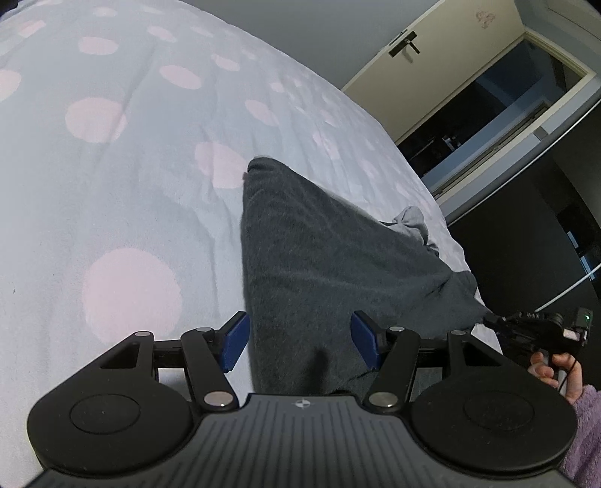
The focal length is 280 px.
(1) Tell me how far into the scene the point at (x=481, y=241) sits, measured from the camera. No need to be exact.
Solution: Approx. 160 cm
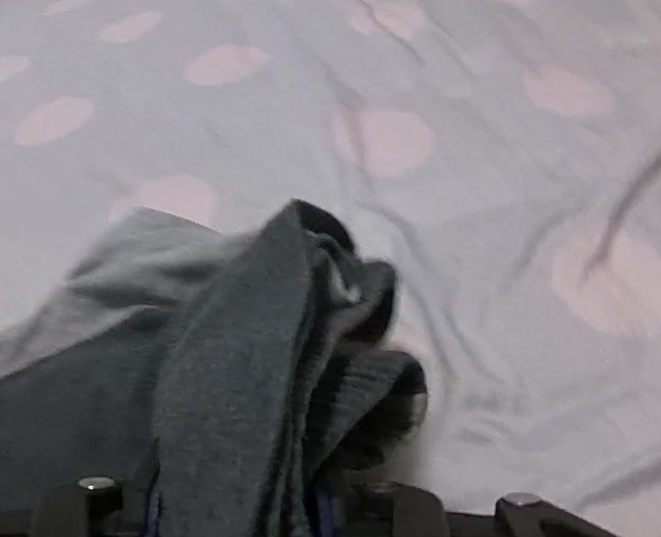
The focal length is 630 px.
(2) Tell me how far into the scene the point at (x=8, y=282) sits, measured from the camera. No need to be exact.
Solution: Approx. 35 cm
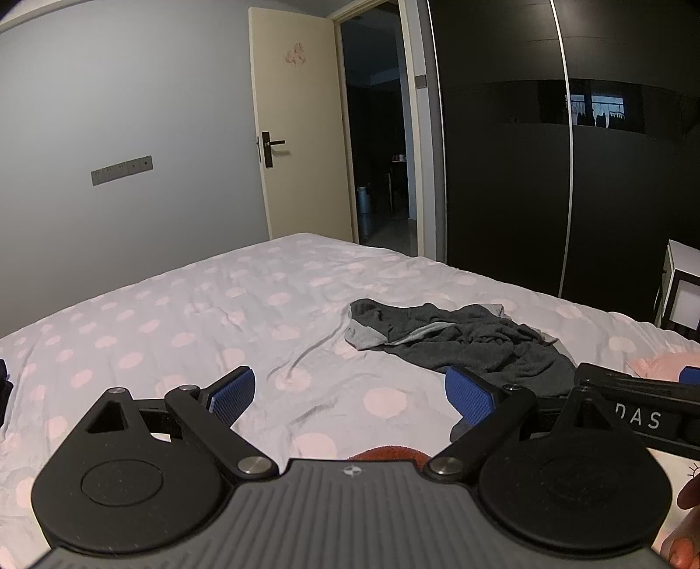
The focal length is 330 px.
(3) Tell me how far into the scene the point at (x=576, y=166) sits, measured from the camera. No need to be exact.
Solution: Approx. 125 cm
